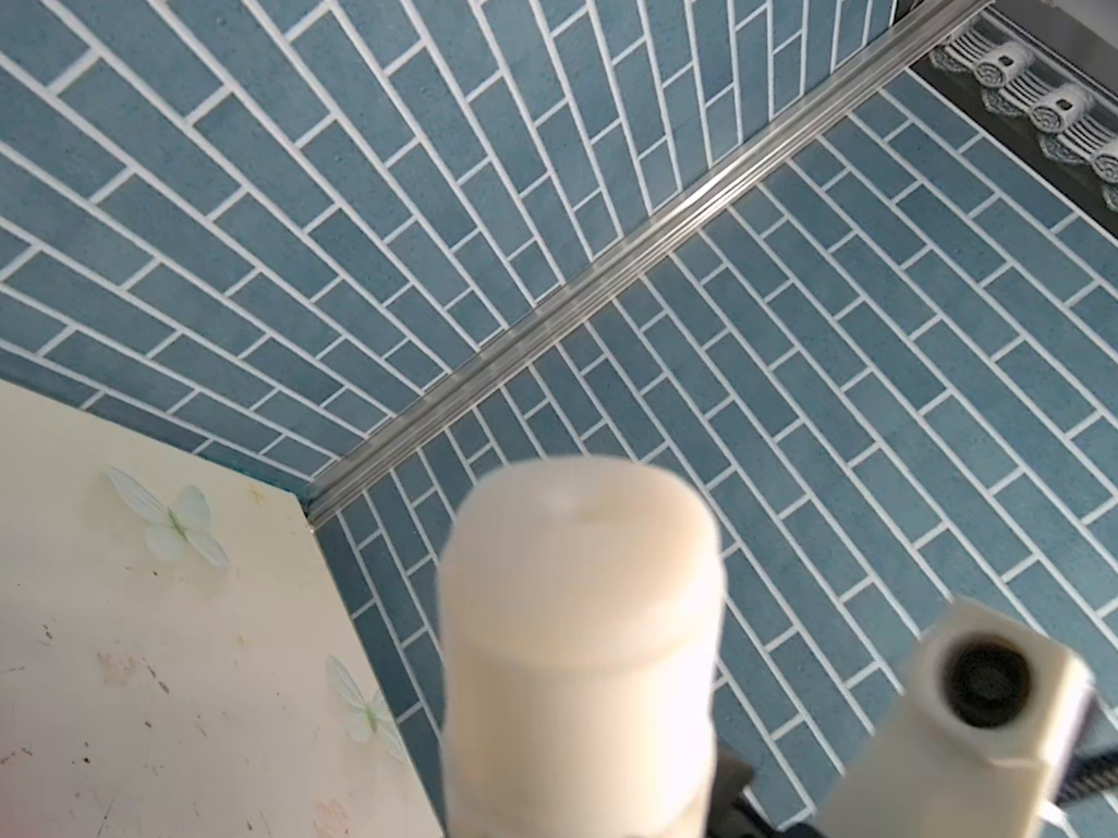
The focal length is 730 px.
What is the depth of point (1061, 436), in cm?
67.6
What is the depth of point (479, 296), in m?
0.769
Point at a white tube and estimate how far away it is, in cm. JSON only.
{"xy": [584, 575], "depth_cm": 6.1}
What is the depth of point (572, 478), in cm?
6.7
